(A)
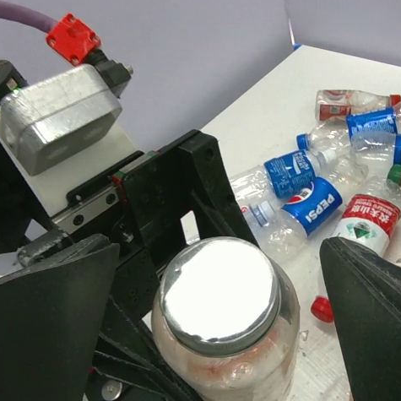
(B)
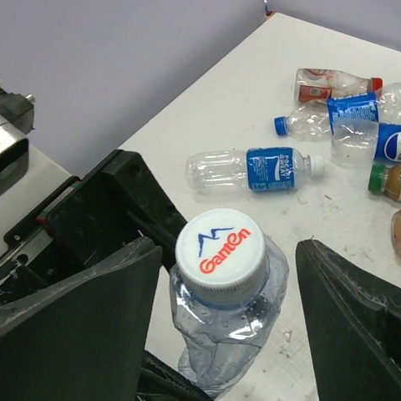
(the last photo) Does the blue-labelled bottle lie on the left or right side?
right
